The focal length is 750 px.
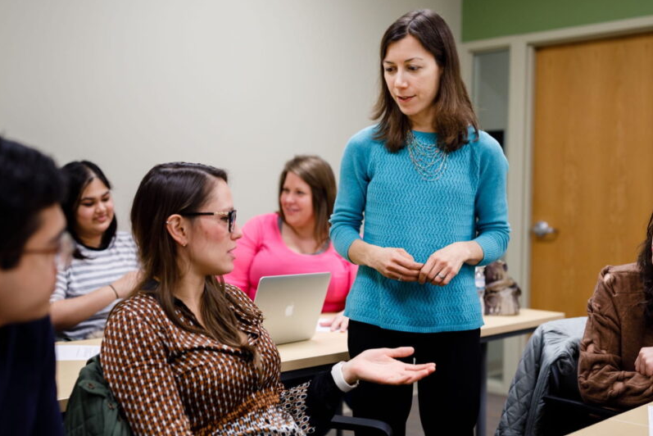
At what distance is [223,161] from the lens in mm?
3671

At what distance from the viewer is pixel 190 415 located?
4.76ft

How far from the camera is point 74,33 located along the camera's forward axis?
10.2ft

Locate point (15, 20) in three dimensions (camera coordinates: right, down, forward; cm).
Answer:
(-122, -77, 292)

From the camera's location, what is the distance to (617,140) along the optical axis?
14.2ft

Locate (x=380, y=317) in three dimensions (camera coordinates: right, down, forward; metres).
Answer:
(0.14, 0.26, 1.92)

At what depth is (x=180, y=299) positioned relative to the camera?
5.08ft

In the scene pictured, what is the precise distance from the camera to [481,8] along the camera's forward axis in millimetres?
4829

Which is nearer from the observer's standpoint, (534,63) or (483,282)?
(483,282)

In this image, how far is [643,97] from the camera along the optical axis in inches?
166

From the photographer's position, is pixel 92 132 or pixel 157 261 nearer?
pixel 157 261

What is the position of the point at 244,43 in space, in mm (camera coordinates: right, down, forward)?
(-411, -878, 3749)

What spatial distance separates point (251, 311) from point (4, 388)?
722 mm

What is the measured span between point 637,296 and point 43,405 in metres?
1.57

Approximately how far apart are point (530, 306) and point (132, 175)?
264 cm

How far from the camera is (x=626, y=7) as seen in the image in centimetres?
418

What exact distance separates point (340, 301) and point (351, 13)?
6.37 feet

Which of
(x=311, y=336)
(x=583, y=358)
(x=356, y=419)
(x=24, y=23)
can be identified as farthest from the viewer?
(x=24, y=23)

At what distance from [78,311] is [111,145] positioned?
3.33 ft

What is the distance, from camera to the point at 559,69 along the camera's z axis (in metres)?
4.56

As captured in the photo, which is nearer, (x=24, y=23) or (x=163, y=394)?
(x=163, y=394)

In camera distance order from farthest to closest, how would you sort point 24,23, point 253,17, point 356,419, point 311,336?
point 253,17 → point 24,23 → point 311,336 → point 356,419

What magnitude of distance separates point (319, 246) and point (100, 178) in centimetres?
95
